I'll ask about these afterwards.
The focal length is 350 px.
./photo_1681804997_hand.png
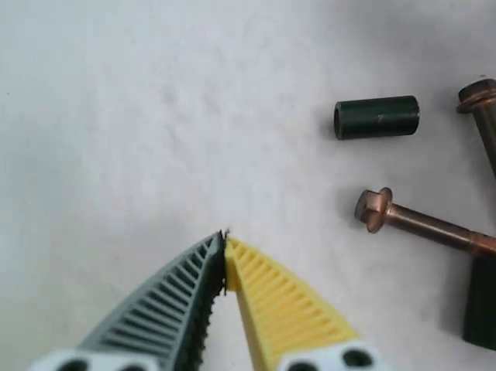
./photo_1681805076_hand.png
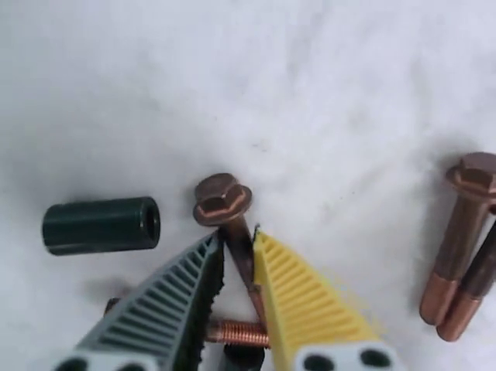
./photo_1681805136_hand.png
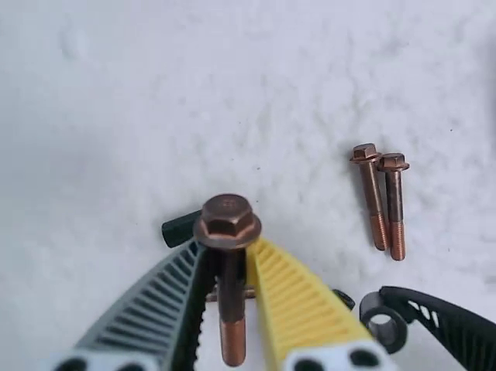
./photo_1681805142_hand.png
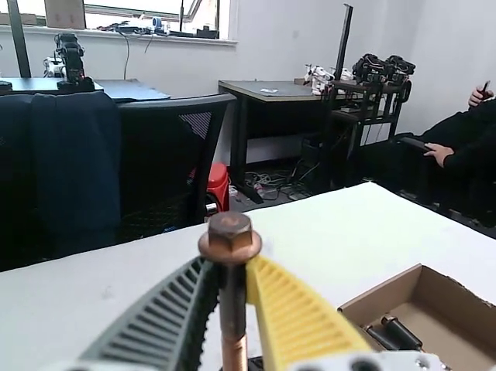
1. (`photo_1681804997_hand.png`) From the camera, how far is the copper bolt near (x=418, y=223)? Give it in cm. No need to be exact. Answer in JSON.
{"estimate_cm": 16}
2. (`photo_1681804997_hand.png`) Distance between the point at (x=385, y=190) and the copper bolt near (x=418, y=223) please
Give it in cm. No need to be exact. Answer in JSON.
{"estimate_cm": 2}
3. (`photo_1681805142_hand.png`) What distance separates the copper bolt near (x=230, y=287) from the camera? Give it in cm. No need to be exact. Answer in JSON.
{"estimate_cm": 12}
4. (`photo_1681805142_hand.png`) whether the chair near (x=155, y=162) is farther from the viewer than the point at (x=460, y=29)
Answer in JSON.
{"estimate": false}
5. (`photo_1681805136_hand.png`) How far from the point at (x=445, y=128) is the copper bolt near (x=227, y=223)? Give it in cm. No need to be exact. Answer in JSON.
{"estimate_cm": 19}
